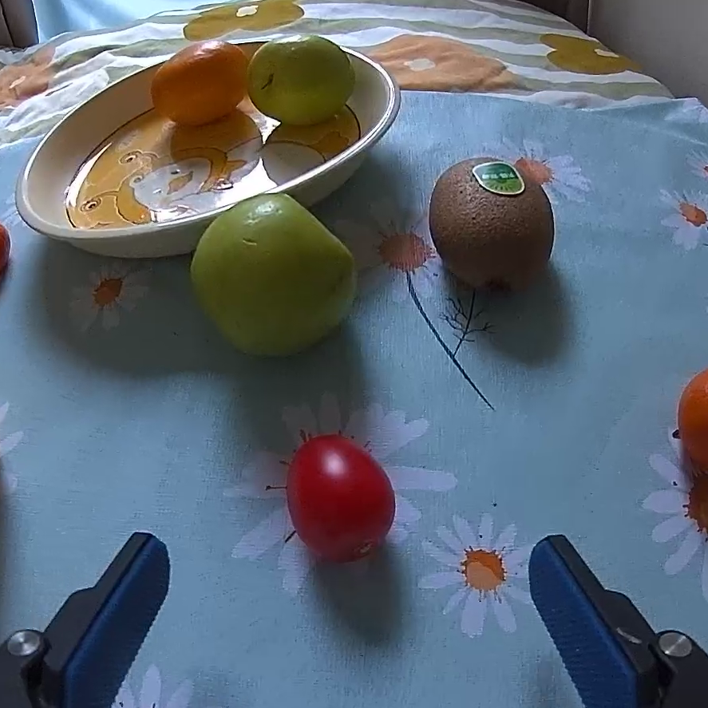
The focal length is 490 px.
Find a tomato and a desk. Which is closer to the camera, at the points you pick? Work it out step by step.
Tomato: at (341, 500), depth ≈ 12.2 cm
Desk: at (624, 424), depth ≈ 15.4 cm
Depths: 12.2 < 15.4
Closer to the camera: tomato
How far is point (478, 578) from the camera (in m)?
0.134
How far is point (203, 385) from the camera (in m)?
0.169
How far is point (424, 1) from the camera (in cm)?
78.1
